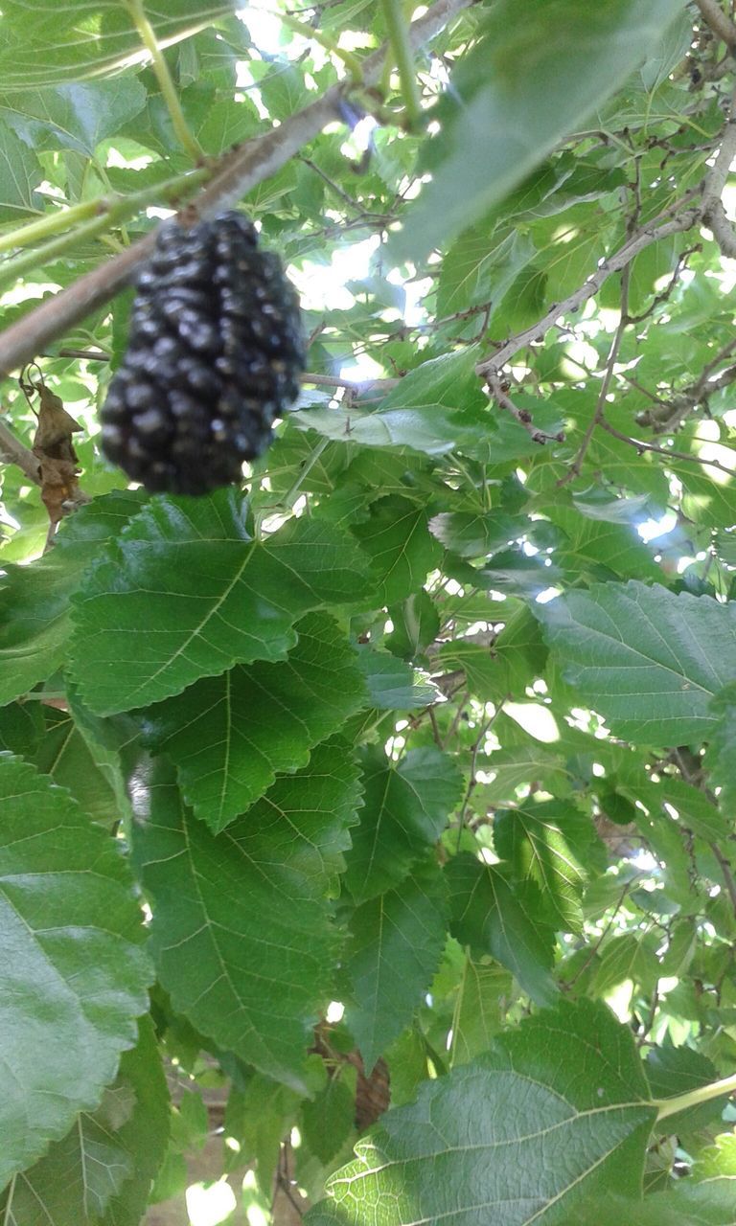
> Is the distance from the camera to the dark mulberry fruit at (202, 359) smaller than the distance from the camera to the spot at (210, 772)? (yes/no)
yes
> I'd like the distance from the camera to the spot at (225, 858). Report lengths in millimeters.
approximately 136 millimeters
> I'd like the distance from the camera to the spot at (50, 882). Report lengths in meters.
approximately 0.131 meters
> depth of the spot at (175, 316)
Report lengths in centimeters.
approximately 10.0 centimeters
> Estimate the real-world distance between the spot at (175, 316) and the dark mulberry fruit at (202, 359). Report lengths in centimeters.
approximately 0.5 centimeters
